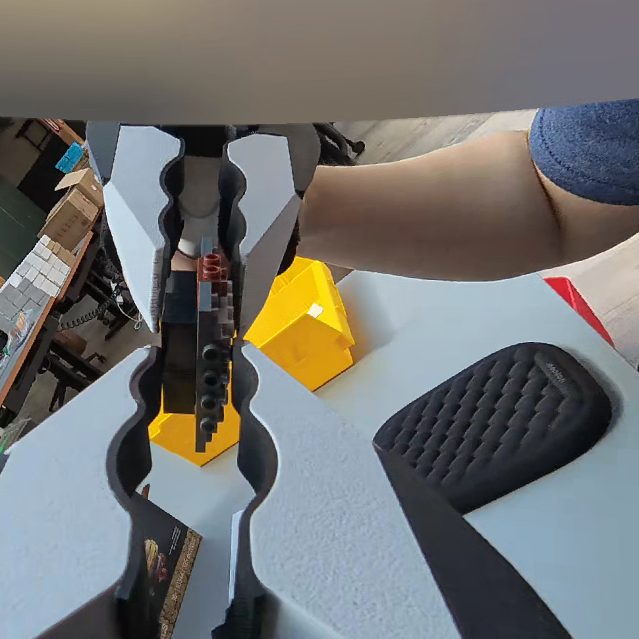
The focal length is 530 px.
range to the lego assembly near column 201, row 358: 5 inches
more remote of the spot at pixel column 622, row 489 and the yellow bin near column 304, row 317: The yellow bin near column 304, row 317
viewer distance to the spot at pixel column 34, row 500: 3 inches
